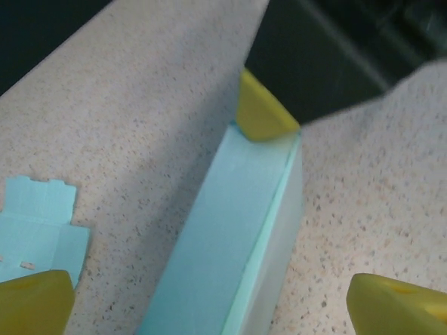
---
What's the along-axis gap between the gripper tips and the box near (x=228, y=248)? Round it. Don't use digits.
Three centimetres

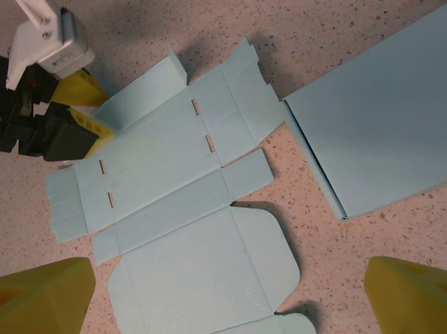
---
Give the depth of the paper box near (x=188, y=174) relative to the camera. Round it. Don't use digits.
Twenty-nine centimetres

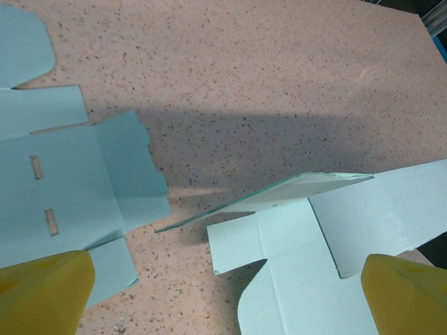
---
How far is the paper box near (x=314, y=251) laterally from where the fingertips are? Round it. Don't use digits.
Eight centimetres to the right

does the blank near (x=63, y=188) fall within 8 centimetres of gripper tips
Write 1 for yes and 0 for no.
0

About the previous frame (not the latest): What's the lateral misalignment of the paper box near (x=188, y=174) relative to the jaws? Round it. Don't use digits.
Four centimetres to the left

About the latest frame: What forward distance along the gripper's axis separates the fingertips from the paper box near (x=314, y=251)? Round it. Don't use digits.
Thirteen centimetres

